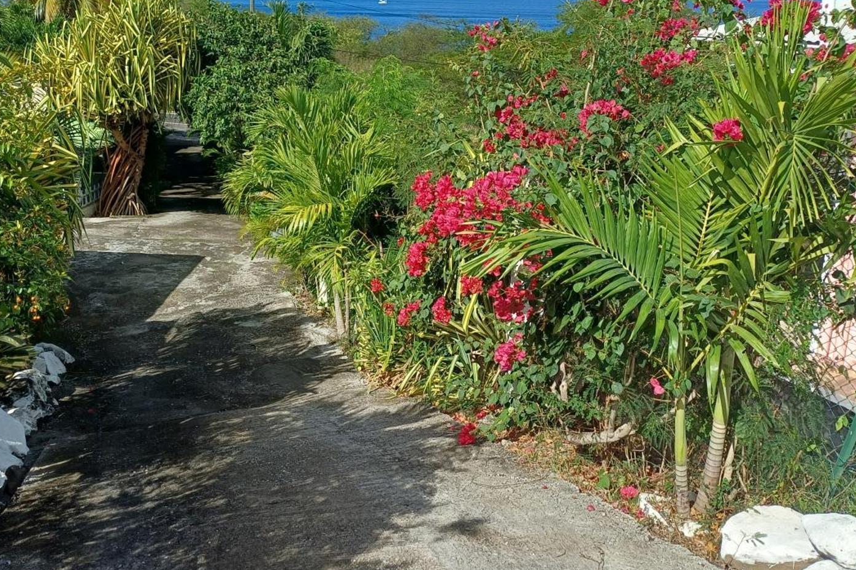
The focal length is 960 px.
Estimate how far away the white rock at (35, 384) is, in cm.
721.9
